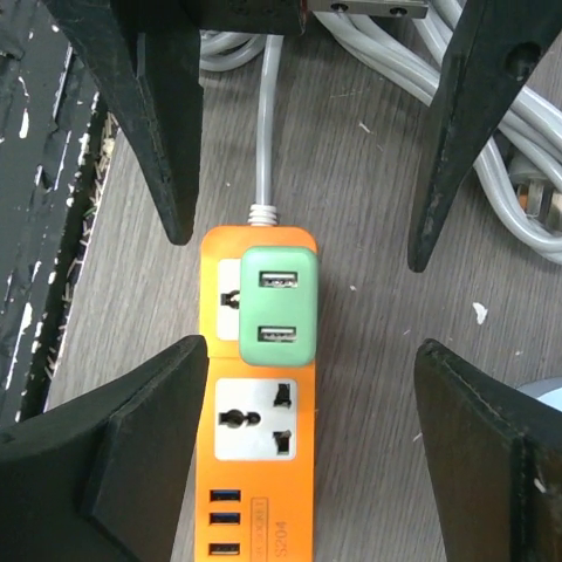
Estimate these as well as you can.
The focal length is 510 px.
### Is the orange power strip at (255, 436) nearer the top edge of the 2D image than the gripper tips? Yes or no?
No.

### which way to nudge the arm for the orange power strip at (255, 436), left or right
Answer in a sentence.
With the gripper as reference, the orange power strip at (255, 436) sits to the left.

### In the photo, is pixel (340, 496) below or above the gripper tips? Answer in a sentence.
In the photo, pixel (340, 496) is below the gripper tips.

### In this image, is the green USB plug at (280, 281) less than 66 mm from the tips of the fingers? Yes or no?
yes

